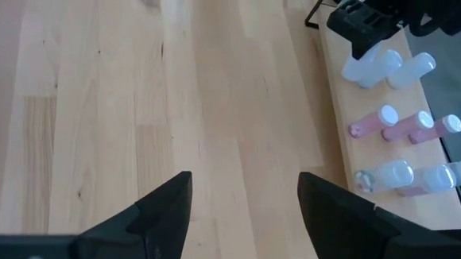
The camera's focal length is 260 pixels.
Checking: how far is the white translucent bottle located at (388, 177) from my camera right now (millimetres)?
312 mm
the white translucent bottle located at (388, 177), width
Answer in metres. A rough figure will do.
0.03 m
